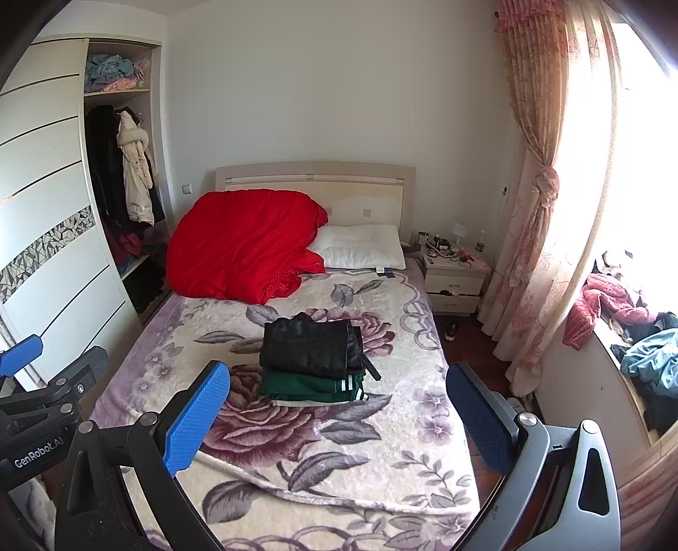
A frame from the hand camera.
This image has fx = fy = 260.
Input: Compare the depth of the point at (x=421, y=269) and the point at (x=280, y=294); which is closer to the camera?
1) the point at (x=421, y=269)
2) the point at (x=280, y=294)
Output: 2
Input: How far is it from the point at (x=280, y=294) over to the point at (x=548, y=361)?
1) 2.7 feet
2) 1.3 feet
3) 5.8 feet
4) 12.5 feet
Output: 3
Input: camera to the point at (x=548, y=361) distance pls
1) 2.6 feet
2) 4.0 feet
Output: 2
Input: Can you estimate how far the point at (x=286, y=189) is from the point at (x=421, y=269)?
1) 4.0 feet
2) 7.8 feet
3) 15.1 feet
Output: 1
